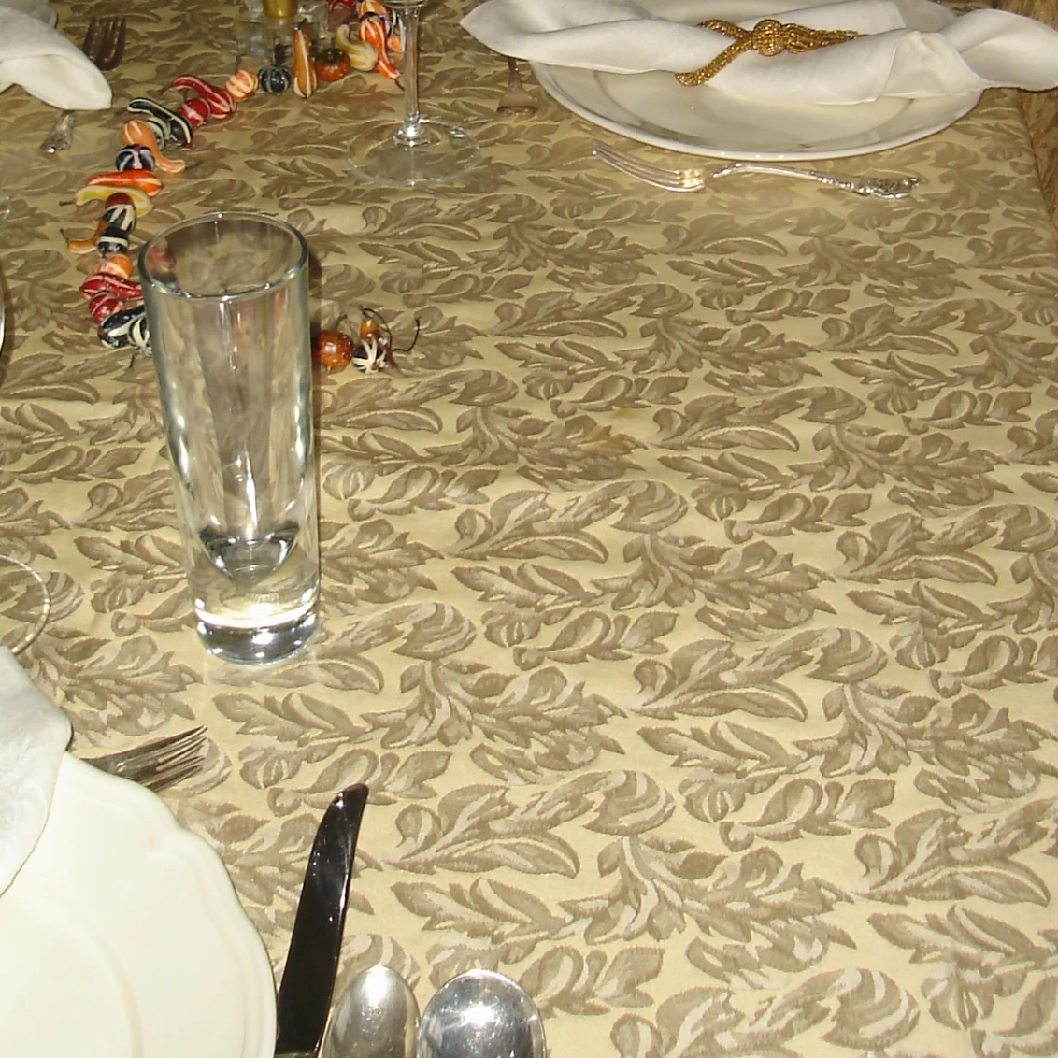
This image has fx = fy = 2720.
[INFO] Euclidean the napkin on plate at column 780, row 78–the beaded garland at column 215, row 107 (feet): 1
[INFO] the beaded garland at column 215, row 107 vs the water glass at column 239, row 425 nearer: water glass
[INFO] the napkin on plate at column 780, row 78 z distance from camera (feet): 5
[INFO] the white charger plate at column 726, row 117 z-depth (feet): 5
